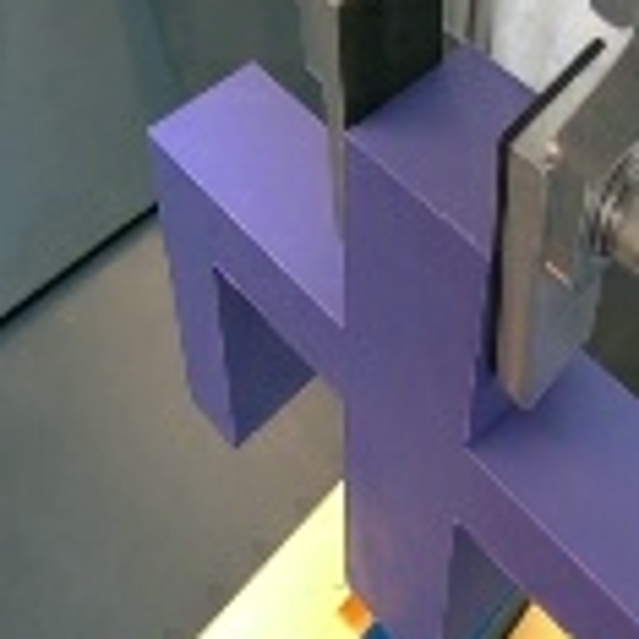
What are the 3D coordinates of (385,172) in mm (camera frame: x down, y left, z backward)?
(-17, -11, -137)

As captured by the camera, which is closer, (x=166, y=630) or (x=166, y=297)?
(x=166, y=630)

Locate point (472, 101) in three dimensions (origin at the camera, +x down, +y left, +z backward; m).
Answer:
(-0.027, -0.026, -0.146)

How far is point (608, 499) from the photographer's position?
0.466ft

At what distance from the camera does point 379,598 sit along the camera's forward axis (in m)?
0.198

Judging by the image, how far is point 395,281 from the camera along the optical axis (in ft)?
0.478

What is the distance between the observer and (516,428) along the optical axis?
5.93 inches

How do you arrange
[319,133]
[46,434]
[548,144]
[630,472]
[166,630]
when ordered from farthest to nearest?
[46,434] → [166,630] → [319,133] → [630,472] → [548,144]

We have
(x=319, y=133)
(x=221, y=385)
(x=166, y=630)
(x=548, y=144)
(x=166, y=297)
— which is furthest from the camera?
(x=166, y=297)

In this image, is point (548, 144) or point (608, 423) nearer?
point (548, 144)

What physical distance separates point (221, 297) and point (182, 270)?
0.011 meters

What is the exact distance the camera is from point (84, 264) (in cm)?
56.7

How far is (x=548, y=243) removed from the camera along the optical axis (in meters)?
0.115

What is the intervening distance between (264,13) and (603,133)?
431 millimetres

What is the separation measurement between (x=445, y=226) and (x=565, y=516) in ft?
0.142

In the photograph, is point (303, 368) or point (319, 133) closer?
point (319, 133)

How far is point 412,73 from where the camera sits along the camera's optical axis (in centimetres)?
14.7

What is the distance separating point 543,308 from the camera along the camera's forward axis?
123 millimetres

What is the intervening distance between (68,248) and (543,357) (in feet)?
1.540

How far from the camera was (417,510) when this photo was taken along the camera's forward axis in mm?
169

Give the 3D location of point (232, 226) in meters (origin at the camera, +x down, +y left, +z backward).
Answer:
(-0.014, 0.018, -0.184)

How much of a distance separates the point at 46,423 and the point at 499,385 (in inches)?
15.74
